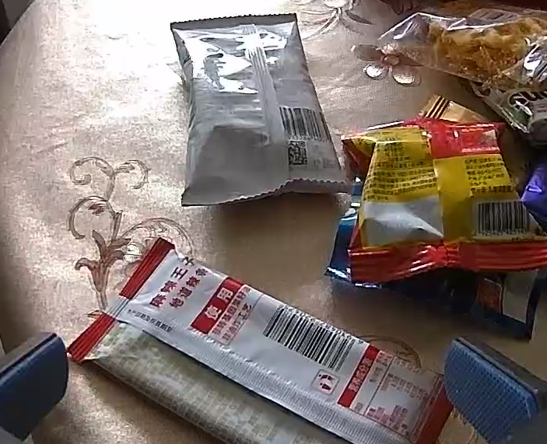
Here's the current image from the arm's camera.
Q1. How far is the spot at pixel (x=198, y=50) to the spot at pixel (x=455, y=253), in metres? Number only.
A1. 0.167

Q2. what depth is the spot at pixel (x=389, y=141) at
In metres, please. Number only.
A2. 0.226

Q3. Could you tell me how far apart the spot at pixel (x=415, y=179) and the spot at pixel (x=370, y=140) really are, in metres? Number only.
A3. 0.036

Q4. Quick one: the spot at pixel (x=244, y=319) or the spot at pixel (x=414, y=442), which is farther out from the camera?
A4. spot at pixel (x=244, y=319)

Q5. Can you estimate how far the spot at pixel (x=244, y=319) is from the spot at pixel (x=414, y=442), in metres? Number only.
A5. 0.074

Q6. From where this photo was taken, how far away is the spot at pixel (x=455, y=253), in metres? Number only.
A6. 0.197

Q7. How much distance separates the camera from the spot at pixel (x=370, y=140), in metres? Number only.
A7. 0.242

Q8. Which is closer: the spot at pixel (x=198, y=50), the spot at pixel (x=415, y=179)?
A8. spot at pixel (x=415, y=179)

